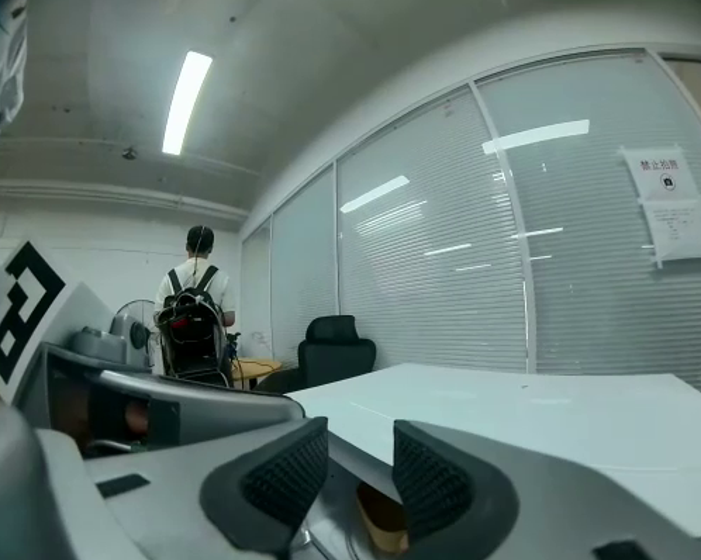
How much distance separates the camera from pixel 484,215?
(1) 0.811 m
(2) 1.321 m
(1) 0.811 m
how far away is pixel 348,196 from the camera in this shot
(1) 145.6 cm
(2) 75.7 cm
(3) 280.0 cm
(1) 145.6 cm
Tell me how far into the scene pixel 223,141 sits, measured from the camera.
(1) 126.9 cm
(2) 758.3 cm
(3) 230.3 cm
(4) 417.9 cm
(3) 230.3 cm
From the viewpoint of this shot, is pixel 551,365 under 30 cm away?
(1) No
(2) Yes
(1) No
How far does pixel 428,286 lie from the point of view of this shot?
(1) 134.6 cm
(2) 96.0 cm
(2) 96.0 cm
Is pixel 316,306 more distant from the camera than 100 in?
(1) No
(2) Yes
(1) No
